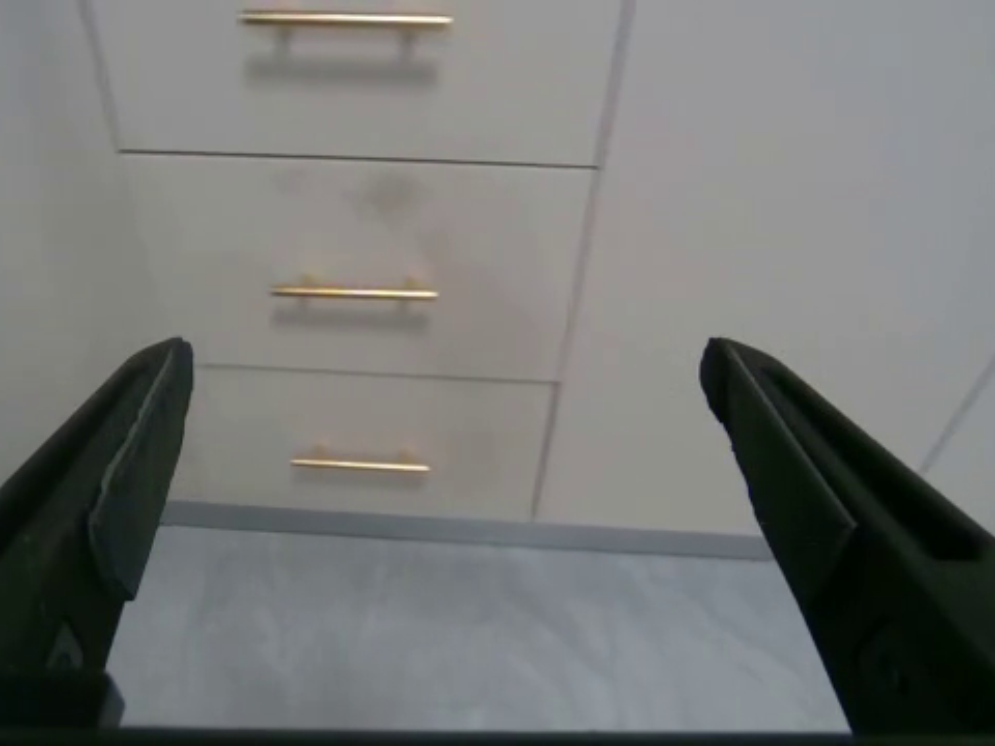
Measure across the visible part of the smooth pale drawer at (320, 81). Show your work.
Physical size ≈ 39.7 cm
Endpoints: (108, 81), (606, 81)
Apparent size = 606 - 108 = 498 px
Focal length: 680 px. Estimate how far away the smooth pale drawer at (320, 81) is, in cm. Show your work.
Depth = focal length · physical size / apparent size = 680 · 39.7 / 498 = 54.2 cm
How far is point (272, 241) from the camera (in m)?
0.623
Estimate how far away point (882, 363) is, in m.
0.668
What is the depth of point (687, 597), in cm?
85.5
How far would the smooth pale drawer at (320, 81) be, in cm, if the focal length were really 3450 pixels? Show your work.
Depth = focal length · physical size / apparent size = 3450 · 39.7 / 498 = 275.0 cm
